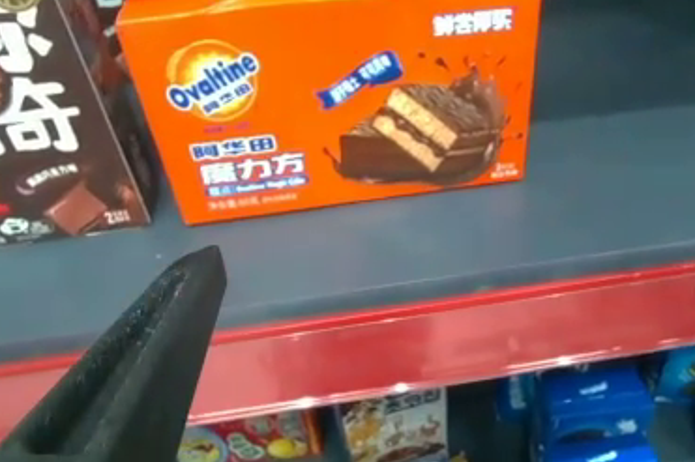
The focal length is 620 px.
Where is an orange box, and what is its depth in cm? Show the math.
Location: (330, 83)
Opposite edges: (143, 103), (537, 49)
Span in the image = √((537 - 143)² + (103 - 49)²) = 398 px
Real span ≈ 17.3 cm
Distance = focal length · real span / span in the image = 620 · 17.3 / 398 = 26.9 cm
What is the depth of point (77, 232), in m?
0.301
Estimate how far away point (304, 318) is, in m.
0.272
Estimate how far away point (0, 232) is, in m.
0.293
